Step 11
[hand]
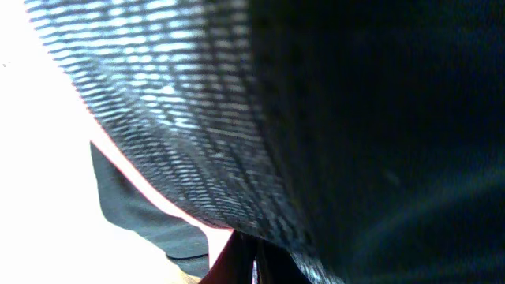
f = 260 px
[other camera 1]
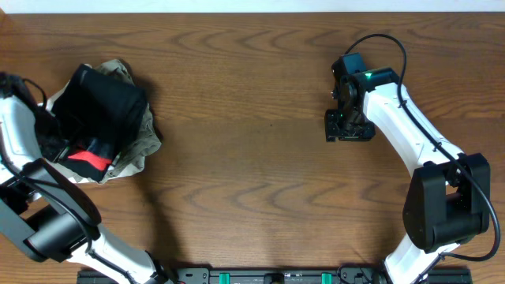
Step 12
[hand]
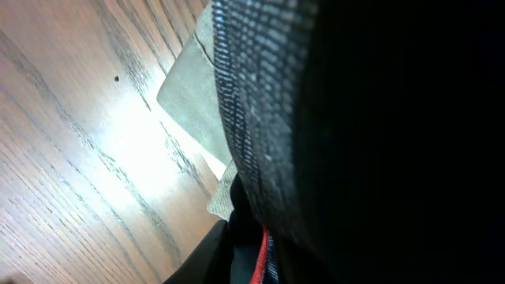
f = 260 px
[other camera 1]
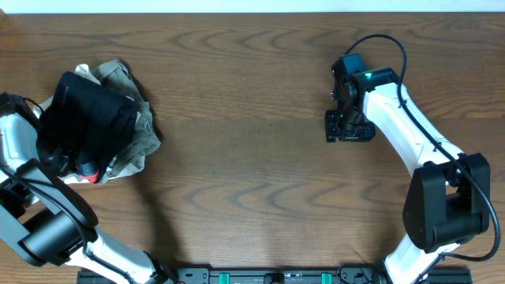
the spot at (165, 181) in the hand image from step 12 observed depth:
16 centimeters
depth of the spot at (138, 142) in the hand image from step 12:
15 centimeters
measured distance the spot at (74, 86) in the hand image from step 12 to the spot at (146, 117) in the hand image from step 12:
4 centimeters
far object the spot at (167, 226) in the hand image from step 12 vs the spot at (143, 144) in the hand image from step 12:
The spot at (167, 226) in the hand image from step 12
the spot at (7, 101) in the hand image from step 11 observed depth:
15 centimeters
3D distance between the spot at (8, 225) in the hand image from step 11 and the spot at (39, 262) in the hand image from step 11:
5 centimeters
